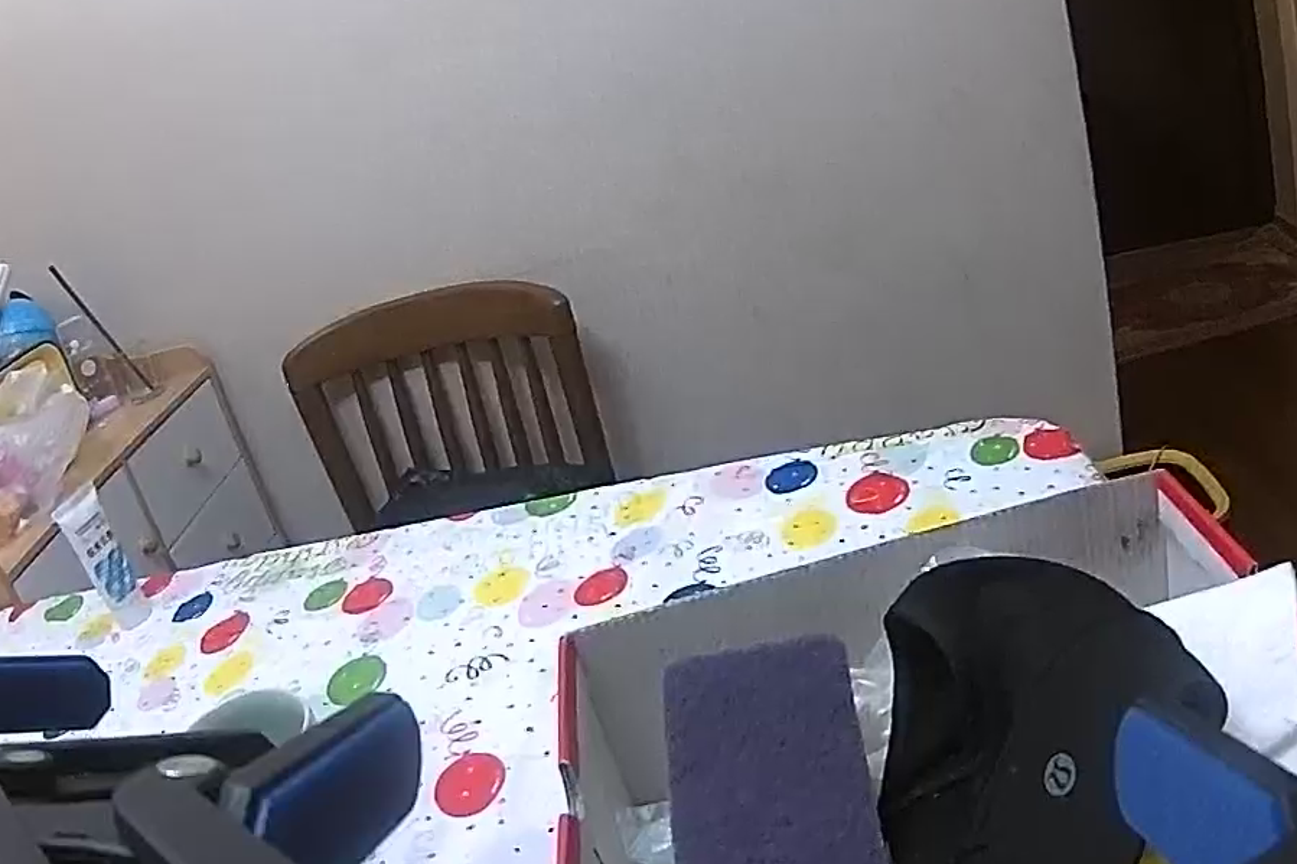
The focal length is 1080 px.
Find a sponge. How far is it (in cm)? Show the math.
Location: (784, 856)
Endpoints: (673, 813), (869, 777)
Apparent size = sqrt((869 - 673)^2 + (813 - 777)^2) = 199 px
True size: about 6.7 cm
Distance from the camera = focal length * true size / apparent size = 1080 * 6.7 / 199 = 36.4 cm
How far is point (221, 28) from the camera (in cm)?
122.1
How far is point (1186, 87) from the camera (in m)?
2.829
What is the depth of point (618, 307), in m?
1.434
